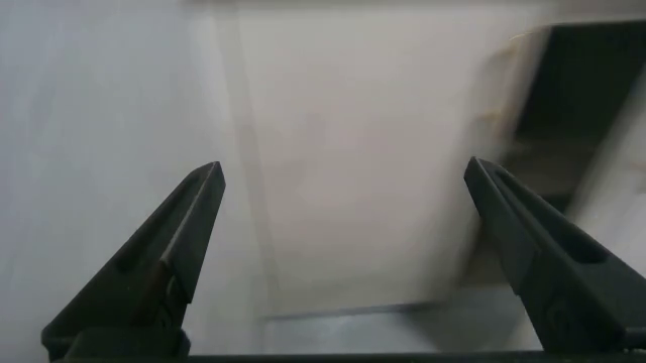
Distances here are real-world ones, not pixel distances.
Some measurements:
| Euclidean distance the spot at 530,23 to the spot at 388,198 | 12 in. |
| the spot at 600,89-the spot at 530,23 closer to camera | The spot at 530,23. |
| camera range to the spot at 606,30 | 17 in. |
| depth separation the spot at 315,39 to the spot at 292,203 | 6 in. |
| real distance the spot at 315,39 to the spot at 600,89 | 17 in. |
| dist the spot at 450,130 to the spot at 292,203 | 11 in. |
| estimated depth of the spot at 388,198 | 22 in. |
